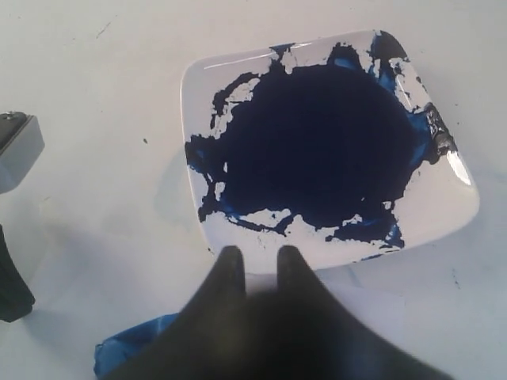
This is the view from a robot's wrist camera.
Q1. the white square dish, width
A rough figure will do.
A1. 241 millimeters

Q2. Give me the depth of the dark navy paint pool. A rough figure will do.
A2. 373 millimeters

